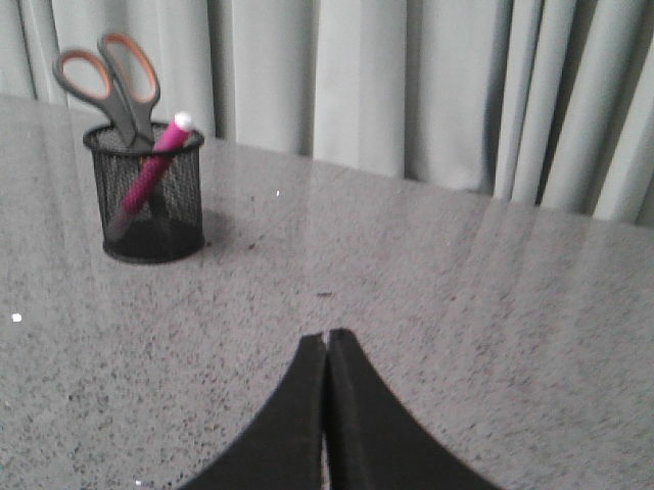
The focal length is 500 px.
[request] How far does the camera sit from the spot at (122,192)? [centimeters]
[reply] ~38.7 centimeters
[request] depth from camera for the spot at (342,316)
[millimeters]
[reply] ~366 millimeters
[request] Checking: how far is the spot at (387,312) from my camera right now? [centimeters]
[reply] ~37.5 centimeters
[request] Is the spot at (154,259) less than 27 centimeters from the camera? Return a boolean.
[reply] false
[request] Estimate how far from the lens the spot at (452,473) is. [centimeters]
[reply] ~6.3 centimeters
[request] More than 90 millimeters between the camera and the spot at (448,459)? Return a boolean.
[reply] false
